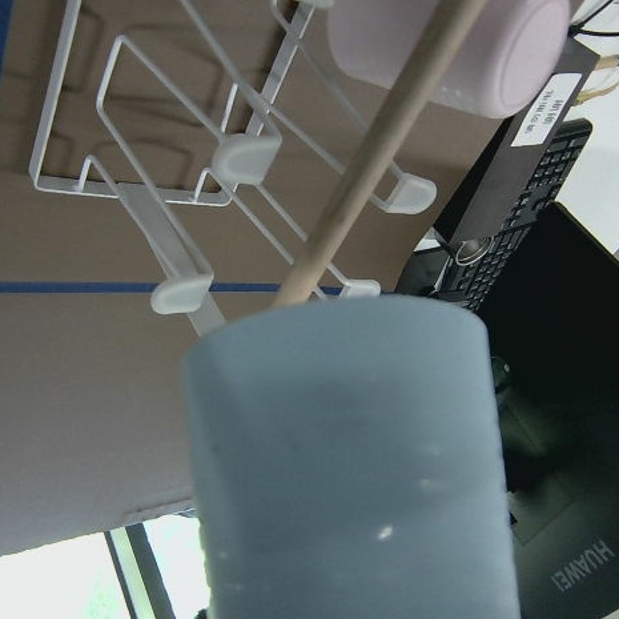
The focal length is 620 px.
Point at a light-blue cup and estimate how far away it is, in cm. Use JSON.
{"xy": [345, 461], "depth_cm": 10.7}
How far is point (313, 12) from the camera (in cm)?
36.0
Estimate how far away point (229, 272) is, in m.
0.505
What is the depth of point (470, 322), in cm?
12.6
